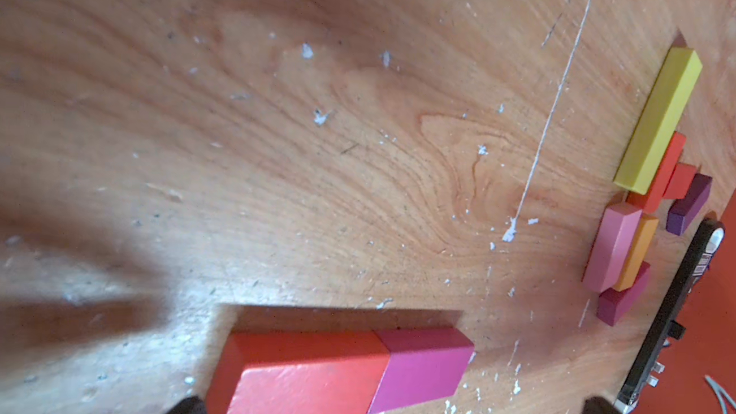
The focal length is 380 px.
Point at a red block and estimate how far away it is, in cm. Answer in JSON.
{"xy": [293, 382], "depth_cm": 12.2}
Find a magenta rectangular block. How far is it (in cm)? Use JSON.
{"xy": [428, 354], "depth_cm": 16.5}
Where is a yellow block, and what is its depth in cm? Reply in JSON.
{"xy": [681, 68], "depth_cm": 24.2}
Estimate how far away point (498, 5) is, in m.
0.142
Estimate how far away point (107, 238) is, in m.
0.090
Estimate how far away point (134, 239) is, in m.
0.093
